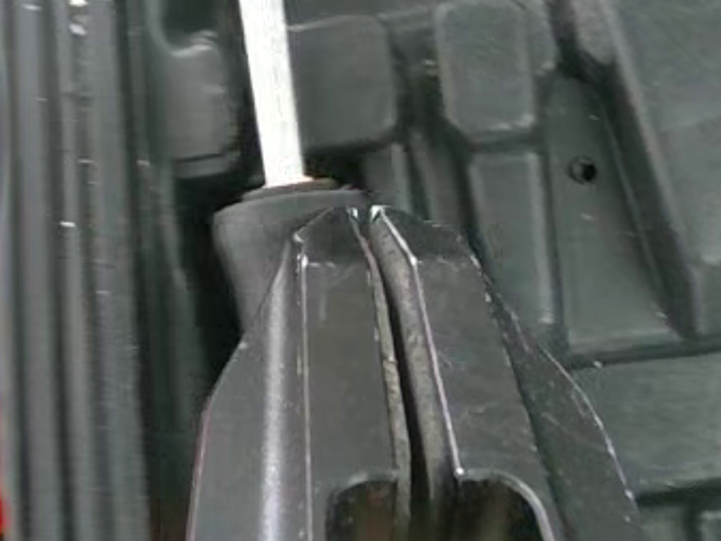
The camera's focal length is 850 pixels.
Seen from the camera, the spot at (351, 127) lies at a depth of 11.3 centimeters.
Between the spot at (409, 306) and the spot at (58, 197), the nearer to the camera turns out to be the spot at (409, 306).
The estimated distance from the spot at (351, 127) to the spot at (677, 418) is 5.8 centimeters.
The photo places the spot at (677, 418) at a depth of 11.7 centimeters.
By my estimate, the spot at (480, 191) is 11.2 centimeters from the camera.
